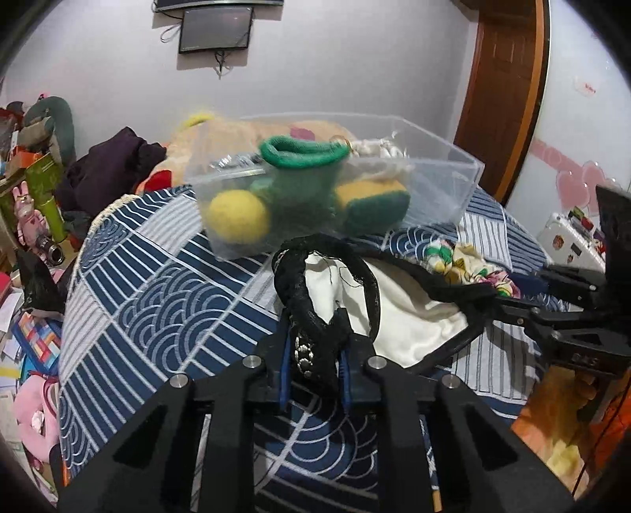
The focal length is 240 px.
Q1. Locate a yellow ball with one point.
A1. (237,213)

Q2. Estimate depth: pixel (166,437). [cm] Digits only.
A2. 4.1

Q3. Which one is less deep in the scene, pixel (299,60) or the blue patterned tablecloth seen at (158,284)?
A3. blue patterned tablecloth seen at (158,284)

